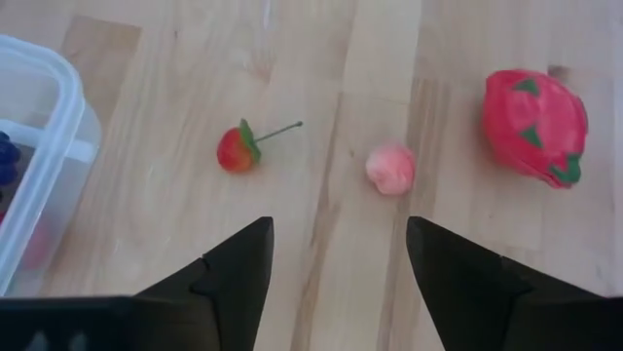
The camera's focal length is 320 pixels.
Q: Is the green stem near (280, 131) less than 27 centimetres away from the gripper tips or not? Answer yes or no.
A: Yes
